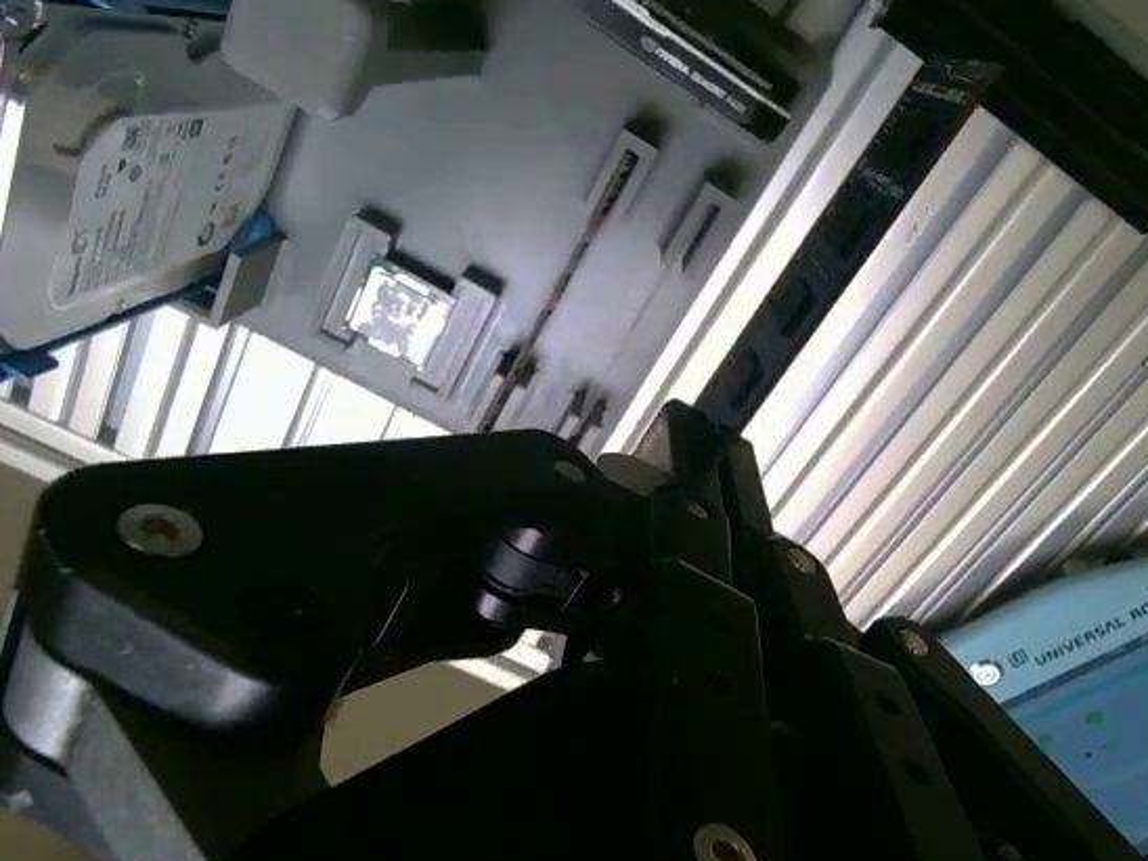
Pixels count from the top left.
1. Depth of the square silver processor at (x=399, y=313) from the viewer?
0.340 m.
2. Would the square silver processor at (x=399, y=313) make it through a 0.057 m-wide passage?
Yes
